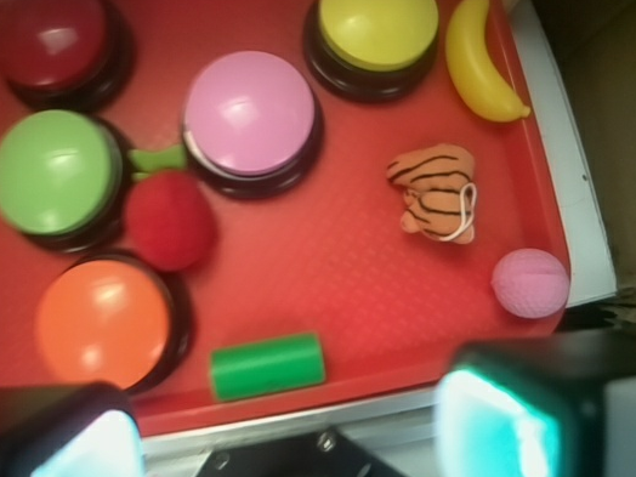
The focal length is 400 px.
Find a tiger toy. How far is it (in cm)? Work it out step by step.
Location: (437, 192)
Opposite edges: (431, 147), (431, 239)
Span in pixels = 239 - 147 = 92 px
Physical span ≈ 5.7 cm
Distance = focal length · physical span / span in pixels = 400 · 5.7 / 92 = 24.8 cm
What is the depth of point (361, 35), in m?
0.240
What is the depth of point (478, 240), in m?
0.267
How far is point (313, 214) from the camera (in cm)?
26.6
